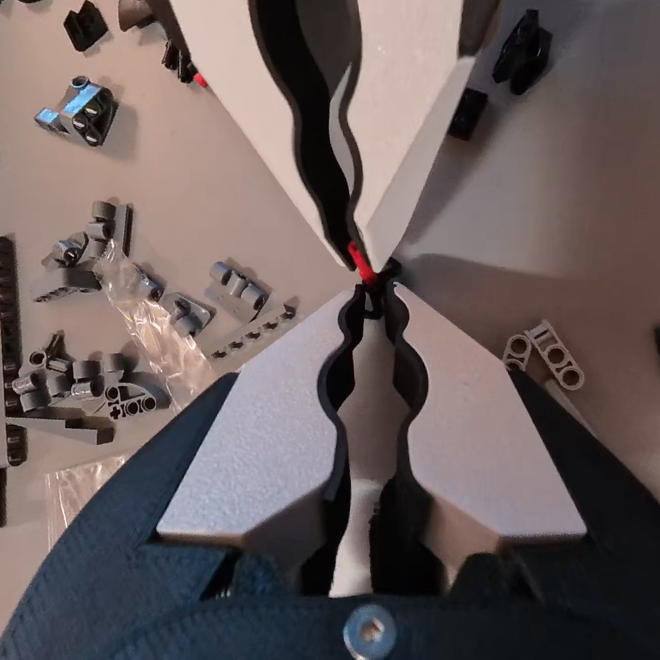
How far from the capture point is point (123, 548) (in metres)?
0.065

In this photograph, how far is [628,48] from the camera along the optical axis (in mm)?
133

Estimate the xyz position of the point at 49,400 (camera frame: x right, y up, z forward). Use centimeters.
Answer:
(-12.0, -3.1, 20.2)

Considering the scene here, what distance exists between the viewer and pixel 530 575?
0.182 feet

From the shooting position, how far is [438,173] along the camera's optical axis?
0.152 meters

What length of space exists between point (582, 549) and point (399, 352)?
0.054 m

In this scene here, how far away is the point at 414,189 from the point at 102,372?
0.156 m

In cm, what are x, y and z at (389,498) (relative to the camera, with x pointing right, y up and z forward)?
(2.2, -5.9, 15.0)

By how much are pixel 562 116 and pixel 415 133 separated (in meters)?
0.086

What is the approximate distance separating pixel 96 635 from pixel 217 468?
2.6cm

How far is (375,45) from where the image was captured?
3.12 inches

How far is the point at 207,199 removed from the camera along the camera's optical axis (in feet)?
0.605

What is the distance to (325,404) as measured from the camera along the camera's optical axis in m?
0.088

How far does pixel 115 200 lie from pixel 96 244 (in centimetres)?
2.2

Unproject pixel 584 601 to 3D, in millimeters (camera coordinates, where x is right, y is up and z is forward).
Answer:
(33, -35, 52)

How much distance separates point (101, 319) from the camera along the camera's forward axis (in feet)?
0.649

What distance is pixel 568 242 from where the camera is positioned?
136mm
